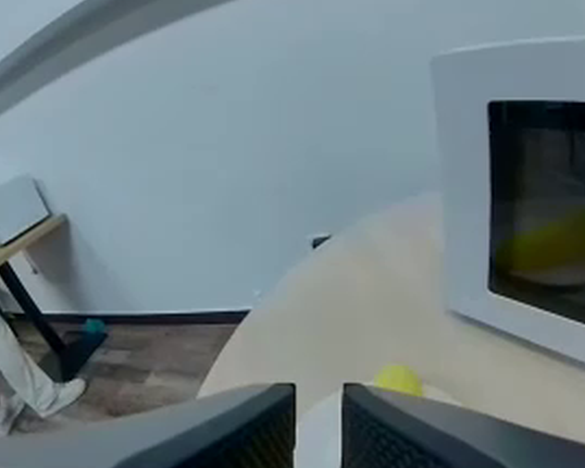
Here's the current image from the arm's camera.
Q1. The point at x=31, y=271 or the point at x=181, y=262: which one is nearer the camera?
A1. The point at x=181, y=262.

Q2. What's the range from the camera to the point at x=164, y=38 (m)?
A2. 1.03 metres.

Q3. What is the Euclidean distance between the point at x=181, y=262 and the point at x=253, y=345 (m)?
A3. 1.22 metres.

